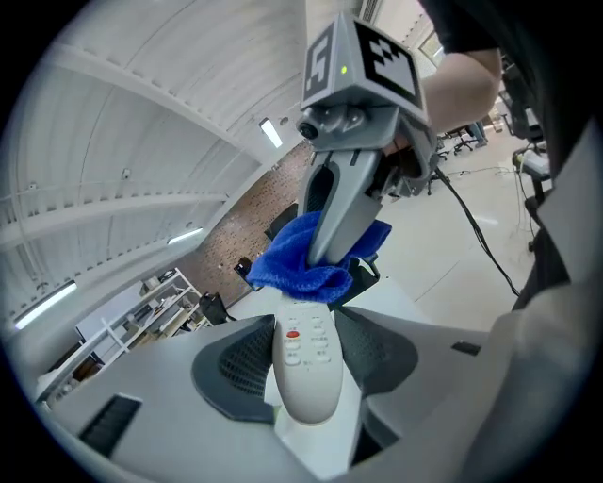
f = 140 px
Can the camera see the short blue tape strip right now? No
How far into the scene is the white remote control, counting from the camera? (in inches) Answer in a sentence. The picture puts the white remote control at a depth of 2.1in.
